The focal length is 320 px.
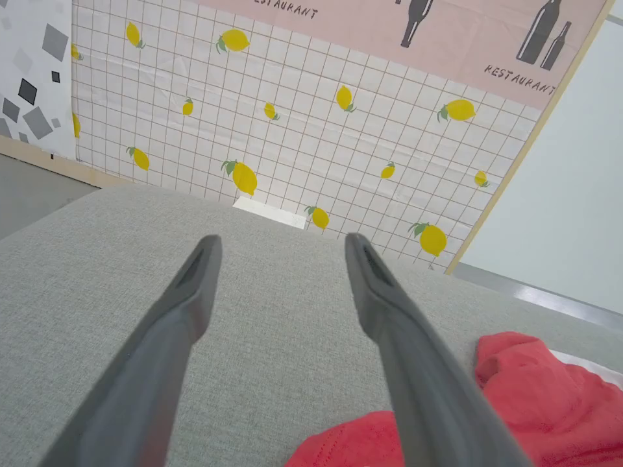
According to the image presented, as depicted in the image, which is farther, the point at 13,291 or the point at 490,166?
the point at 490,166

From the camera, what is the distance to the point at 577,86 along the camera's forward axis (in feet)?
3.07

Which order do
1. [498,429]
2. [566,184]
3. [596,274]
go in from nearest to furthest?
1. [498,429]
2. [566,184]
3. [596,274]

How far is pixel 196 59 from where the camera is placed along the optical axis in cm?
78.1

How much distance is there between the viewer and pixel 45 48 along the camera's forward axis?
0.77 metres

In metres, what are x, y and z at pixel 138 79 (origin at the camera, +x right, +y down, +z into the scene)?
(-0.481, -0.432, 0.810)

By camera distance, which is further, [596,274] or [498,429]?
[596,274]

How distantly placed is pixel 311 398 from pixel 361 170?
742 millimetres

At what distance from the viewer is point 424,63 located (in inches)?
30.33

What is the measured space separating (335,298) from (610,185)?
118.2cm

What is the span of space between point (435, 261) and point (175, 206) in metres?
0.82

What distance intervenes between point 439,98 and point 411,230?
1.187ft

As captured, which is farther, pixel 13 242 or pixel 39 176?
pixel 39 176

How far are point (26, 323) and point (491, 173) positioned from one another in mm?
975

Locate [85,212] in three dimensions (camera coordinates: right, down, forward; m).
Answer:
(-0.269, -0.025, 0.343)

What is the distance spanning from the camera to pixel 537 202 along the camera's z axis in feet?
3.62

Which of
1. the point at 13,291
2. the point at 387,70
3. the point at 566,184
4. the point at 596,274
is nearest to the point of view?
the point at 13,291

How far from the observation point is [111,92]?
2.716ft

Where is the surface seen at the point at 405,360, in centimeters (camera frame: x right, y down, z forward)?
(1.9, 2.6, 6.8)

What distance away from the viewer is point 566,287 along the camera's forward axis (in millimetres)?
1247

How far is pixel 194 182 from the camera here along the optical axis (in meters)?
0.95

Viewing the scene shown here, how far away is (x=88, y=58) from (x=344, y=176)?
2.608 feet

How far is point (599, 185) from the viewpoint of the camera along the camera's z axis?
1.06 meters
